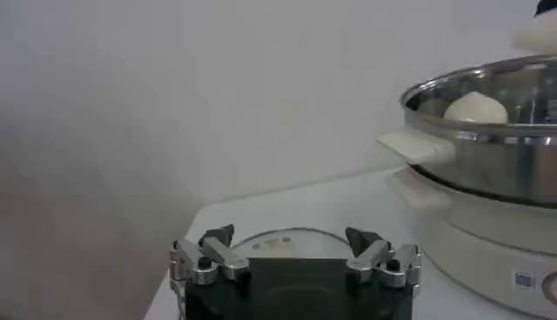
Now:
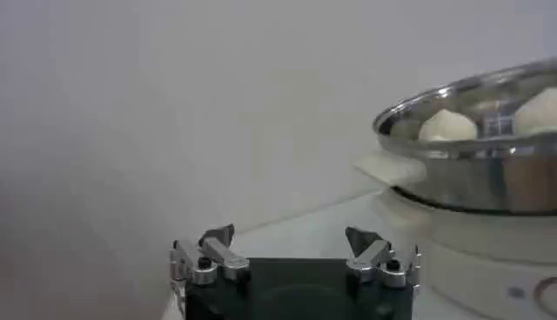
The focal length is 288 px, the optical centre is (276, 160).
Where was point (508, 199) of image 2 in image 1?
[534, 188]
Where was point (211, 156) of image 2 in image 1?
[229, 119]
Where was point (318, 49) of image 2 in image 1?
[350, 15]
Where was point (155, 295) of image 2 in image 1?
[164, 247]
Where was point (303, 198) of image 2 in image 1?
[315, 169]
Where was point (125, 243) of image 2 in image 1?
[139, 195]
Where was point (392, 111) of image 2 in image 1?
[421, 87]
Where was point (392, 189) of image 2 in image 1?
[411, 167]
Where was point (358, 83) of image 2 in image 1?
[386, 55]
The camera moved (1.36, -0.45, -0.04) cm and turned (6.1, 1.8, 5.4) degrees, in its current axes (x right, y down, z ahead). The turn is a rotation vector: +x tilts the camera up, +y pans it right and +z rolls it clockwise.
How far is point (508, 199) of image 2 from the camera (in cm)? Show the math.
In image 1: (534, 188)
Lens distortion: small
Corrected for the turn = (534, 188) rotated by (-6.1, -1.8, -5.4) degrees = (524, 194)
Shift in x = 524 - 508 = 16 px
Pixels from centre = 524 - 276 = 248 px
Depth = (focal length · move right - pixels from centre · move ahead) / shift = (288 · 1.36 - 248 · (-0.04)) / 16 = (391.68 - (-9.92)) / 16 = 401.6 / 16 = 25.1 cm
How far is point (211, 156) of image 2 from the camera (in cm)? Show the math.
In image 1: (229, 119)
Lens distortion: small
Corrected for the turn = (229, 119) rotated by (-6.1, -1.8, -5.4) degrees = (218, 155)
Shift in x = 218 - 211 = 7 px, too small to triangulate
Depth ≈ 65.7 cm
